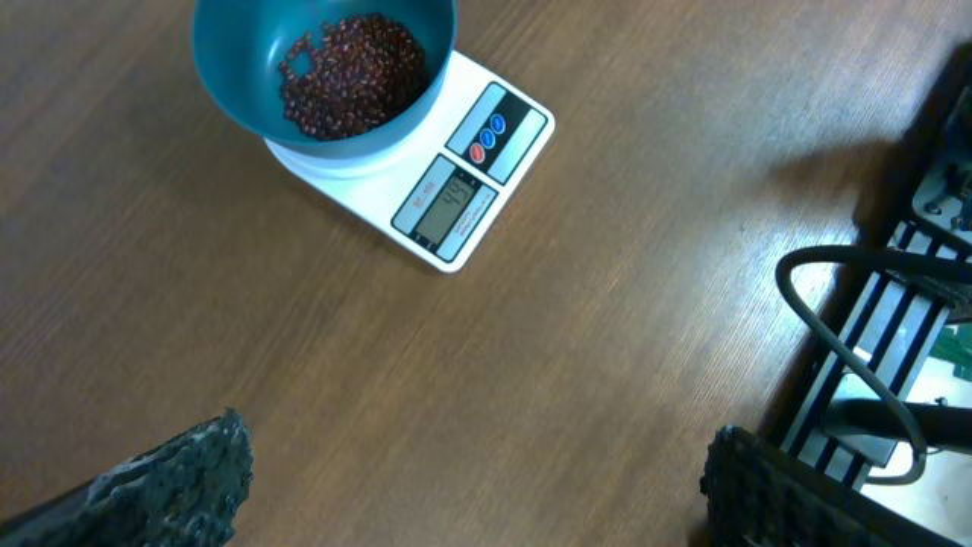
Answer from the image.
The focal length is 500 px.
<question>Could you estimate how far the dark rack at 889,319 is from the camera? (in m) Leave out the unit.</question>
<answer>0.361</answer>
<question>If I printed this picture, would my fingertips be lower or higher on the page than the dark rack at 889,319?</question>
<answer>lower</answer>
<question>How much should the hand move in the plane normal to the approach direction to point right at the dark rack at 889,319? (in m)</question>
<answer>right 0.298 and down 0.117</answer>
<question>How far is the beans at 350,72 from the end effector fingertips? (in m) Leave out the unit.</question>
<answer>0.345</answer>
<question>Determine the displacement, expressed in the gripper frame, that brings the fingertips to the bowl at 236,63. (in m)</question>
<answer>left 0.174, up 0.054 and forward 0.299</answer>
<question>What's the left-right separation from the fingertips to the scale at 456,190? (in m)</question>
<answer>left 0.023</answer>
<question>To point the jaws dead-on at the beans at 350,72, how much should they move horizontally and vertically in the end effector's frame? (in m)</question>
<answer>left 0.103 and up 0.046</answer>
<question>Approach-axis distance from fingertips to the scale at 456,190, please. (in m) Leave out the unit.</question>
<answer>0.297</answer>
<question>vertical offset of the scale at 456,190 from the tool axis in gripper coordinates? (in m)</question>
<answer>down 0.037</answer>
